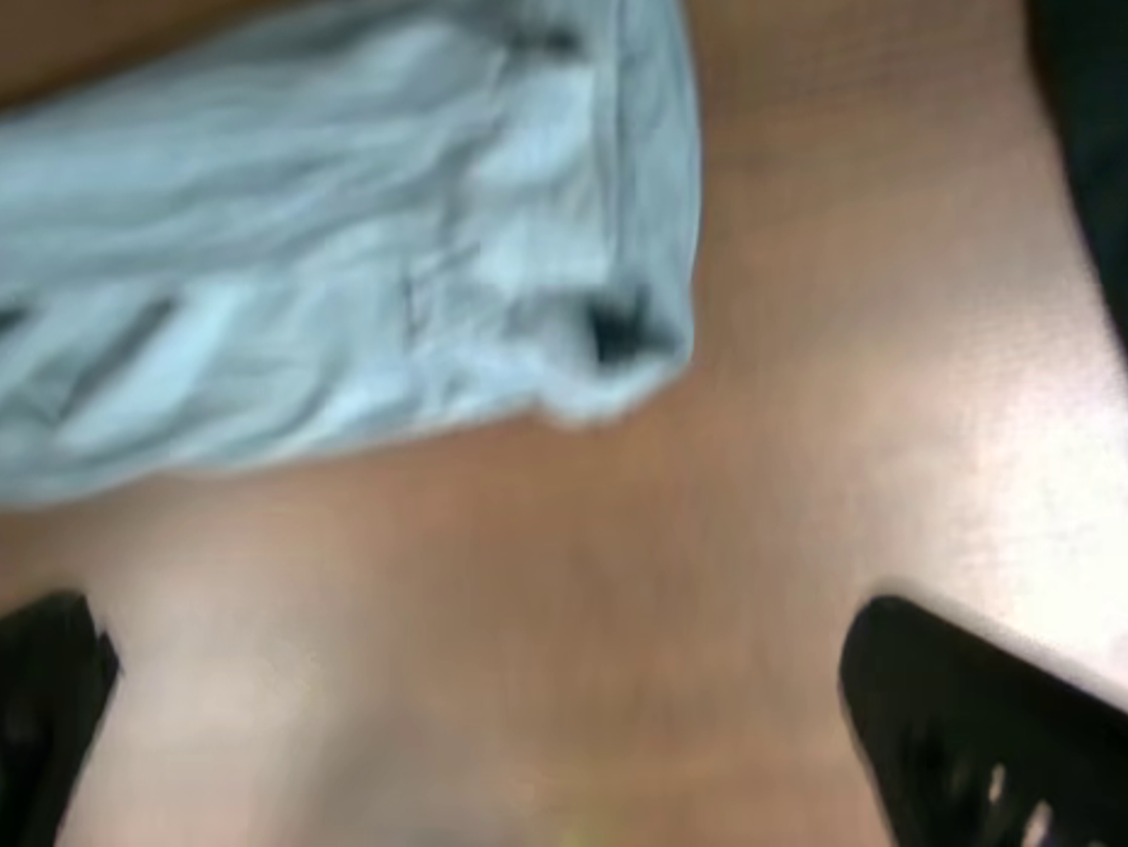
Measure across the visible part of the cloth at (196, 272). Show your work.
Physical size ≈ 16.0 cm
Edges: (165, 59), (225, 470)
Size in the image = √((225 - 165)² + (470 - 59)²) = 415 px
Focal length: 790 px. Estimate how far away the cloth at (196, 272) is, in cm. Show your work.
Distance from the camera = focal length × physical size / size in the image = 790 × 16.0 / 415 = 30.5 cm
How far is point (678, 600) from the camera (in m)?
0.309
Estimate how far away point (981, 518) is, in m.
0.269
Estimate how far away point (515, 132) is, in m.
0.256
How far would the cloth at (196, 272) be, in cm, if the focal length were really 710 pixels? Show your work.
Distance from the camera = focal length × physical size / size in the image = 710 × 16.0 / 415 = 27.4 cm
